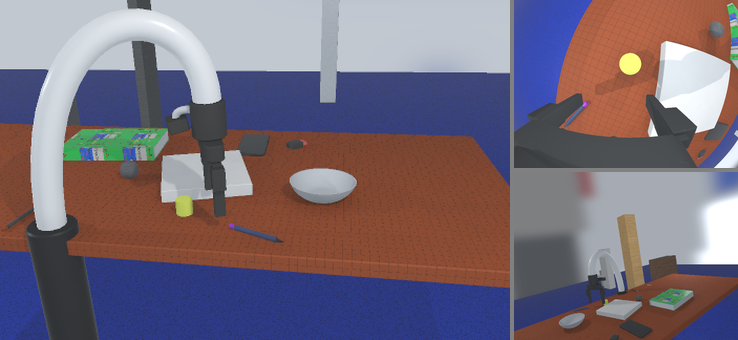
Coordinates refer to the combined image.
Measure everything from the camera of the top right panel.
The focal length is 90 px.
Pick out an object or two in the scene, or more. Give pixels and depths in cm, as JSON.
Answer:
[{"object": "pen", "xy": [576, 113], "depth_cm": 17.9}, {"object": "ball", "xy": [715, 30], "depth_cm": 11.8}, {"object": "phone", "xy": [716, 132], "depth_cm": 19.8}, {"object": "plug", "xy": [701, 154], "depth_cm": 21.0}, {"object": "box", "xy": [691, 84], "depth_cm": 14.7}, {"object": "cap", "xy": [630, 63], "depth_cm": 13.8}]

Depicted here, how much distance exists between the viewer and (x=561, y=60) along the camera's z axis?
2.480ft

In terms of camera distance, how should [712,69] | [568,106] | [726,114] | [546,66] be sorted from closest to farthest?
[568,106], [712,69], [726,114], [546,66]

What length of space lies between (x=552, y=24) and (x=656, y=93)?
1.23m

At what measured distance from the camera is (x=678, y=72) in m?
0.14

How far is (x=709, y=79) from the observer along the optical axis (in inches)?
5.66

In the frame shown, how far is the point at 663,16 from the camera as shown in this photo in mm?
147

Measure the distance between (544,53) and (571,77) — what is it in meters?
1.03

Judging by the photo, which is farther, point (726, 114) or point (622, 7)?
point (726, 114)

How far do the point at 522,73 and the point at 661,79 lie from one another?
1715 millimetres

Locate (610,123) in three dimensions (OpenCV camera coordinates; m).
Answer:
(-0.034, 0.086, 0.192)

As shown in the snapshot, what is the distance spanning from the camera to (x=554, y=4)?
612 millimetres

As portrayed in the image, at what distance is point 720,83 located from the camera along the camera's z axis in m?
0.14

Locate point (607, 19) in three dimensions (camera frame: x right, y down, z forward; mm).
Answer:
(-35, -125, 150)

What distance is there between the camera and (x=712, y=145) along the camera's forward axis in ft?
0.74

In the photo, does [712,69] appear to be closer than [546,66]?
Yes

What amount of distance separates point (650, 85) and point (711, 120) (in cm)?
20.5

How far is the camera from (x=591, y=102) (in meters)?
0.18
